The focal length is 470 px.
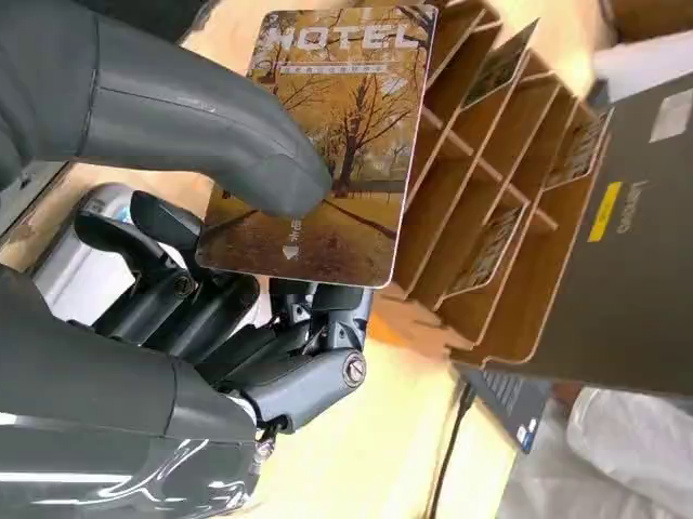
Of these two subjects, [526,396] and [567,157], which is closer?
[567,157]

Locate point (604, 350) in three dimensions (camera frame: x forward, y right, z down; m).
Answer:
(0.367, 0.197, 0.070)

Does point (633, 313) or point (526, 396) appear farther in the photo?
point (526, 396)

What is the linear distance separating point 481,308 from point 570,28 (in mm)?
582

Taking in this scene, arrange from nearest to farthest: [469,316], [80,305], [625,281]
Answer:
[80,305] → [469,316] → [625,281]

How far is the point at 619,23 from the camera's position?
82.5cm

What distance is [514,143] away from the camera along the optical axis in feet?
1.010

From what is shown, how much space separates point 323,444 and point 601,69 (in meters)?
0.733

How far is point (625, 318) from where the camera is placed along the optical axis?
0.369m

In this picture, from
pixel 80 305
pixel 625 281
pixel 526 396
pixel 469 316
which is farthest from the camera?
pixel 526 396

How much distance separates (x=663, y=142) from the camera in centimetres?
44.6

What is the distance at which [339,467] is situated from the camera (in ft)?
1.250

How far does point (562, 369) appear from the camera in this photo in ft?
1.268

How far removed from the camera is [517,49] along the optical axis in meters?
0.281

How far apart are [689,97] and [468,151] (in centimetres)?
31.0

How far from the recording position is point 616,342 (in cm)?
36.2

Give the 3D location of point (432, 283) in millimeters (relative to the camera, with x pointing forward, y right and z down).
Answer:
(272, 49, 14)

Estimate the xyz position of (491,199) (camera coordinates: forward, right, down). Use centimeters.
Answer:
(28.7, 8.6, -3.6)

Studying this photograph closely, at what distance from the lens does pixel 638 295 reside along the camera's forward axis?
0.371 m

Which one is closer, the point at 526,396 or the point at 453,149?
the point at 453,149

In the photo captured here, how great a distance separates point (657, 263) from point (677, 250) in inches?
0.62

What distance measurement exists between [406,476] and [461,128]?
0.338 metres

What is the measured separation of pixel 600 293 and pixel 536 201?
0.499 ft
